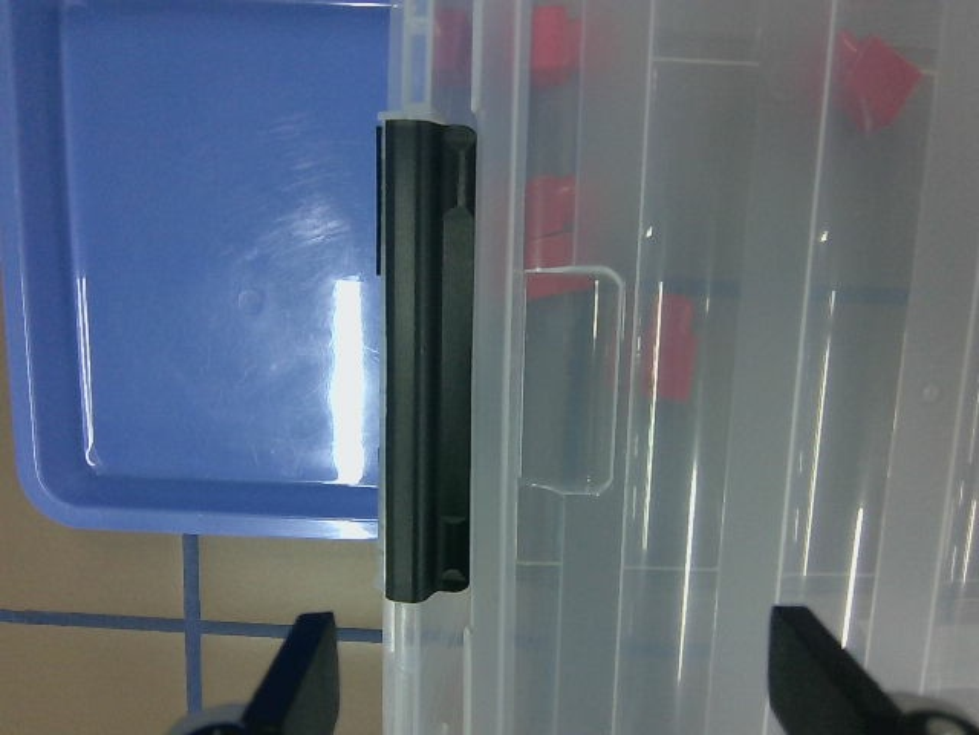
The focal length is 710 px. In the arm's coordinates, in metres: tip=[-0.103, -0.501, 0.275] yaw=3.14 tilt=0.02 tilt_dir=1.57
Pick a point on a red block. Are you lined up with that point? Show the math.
Red block: at (878, 80)
Where the gripper would land: (517, 407)
Error right in the image ≈ 0.199 m
Error up in the image ≈ 0.177 m
Image right, in the arm's axes = (cos(yaw), sin(yaw)) = (cos(3.14), sin(3.14)) = (-1.000, 0.002)
Image up, in the arm's axes = (-sin(yaw), cos(yaw)) = (-0.002, -1.000)
Move = error right × image right + error up × image up = 0.199 × (-1.000, 0.002) + 0.177 × (-0.002, -1.000) = (-0.199, -0.177) m
New position = tip + move = (-0.103, -0.501) + (-0.199, -0.177) = (-0.302, -0.678) m
Length of the move = √((-0.199)² + (-0.177)²) = 0.266 m
Lined up (within 0.02 m)? 0.266 ≥ 0.02, so no
